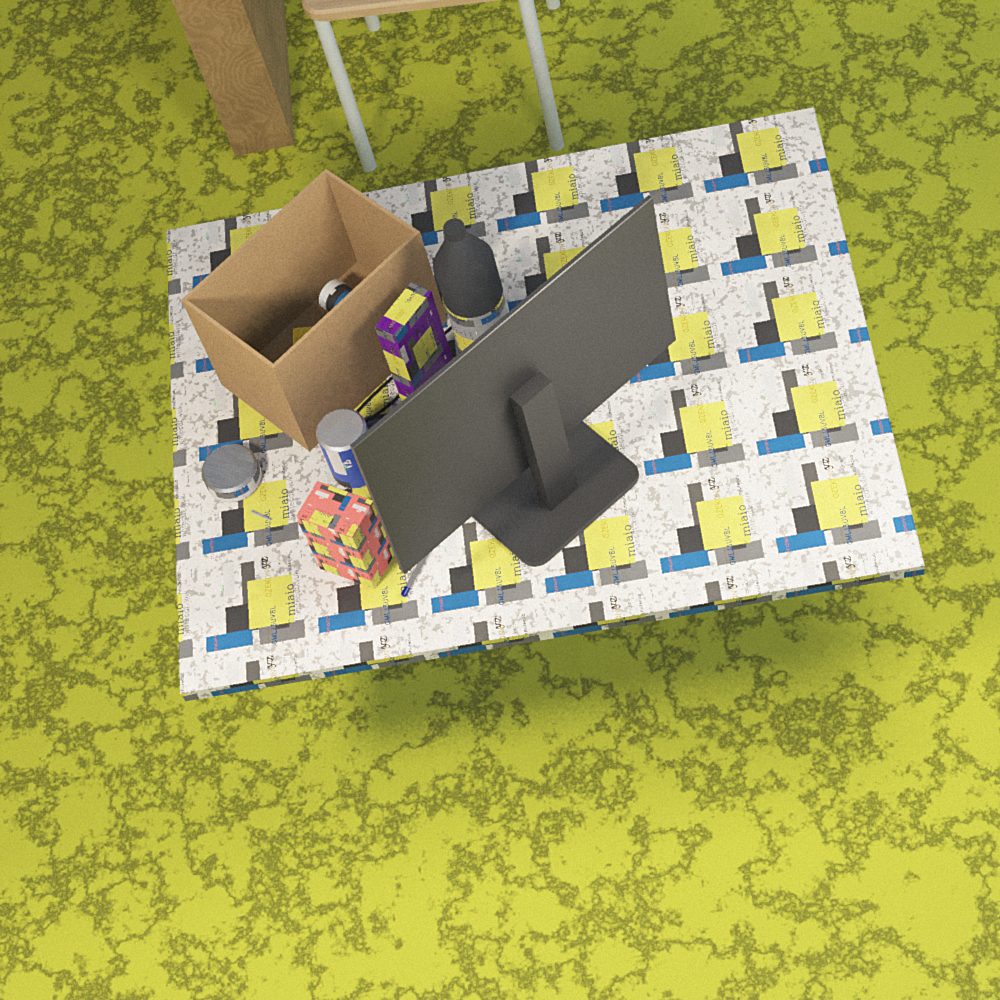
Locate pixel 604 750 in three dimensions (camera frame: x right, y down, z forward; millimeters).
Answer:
(174, 418, 3698)

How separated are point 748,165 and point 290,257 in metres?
0.729

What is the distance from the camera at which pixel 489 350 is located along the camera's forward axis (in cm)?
286.1

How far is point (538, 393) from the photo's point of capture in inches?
116.37

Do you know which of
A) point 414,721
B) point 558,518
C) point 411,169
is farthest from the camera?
point 411,169

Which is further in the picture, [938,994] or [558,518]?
[938,994]

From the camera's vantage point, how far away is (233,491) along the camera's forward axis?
3257 mm

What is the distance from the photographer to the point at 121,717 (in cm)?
388.2

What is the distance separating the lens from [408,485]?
2.922 metres

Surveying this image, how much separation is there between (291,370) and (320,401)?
110 millimetres

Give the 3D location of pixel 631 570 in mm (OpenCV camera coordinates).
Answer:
(185, 99, 3114)

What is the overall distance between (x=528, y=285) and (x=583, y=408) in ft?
1.174

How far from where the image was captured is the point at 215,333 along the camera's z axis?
3.212m

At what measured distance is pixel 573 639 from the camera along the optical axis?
12.522ft

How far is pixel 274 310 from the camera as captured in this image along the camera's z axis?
338.9cm

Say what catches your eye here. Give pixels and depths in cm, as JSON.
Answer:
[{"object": "box", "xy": [413, 339], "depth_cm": 320.0}, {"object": "can", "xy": [231, 473], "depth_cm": 326.9}]

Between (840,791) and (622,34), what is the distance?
5.666ft

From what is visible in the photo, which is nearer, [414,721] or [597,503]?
[597,503]
